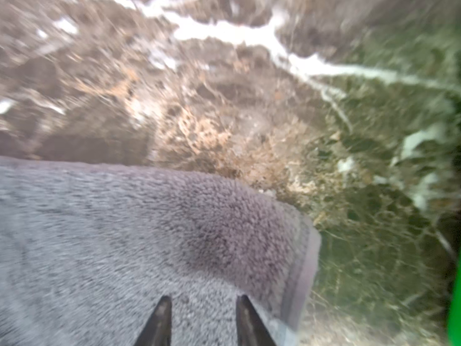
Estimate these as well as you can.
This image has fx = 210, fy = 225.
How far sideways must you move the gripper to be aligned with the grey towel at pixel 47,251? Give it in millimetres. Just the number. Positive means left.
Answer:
+94
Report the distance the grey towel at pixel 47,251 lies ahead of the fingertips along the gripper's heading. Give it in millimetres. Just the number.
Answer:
38
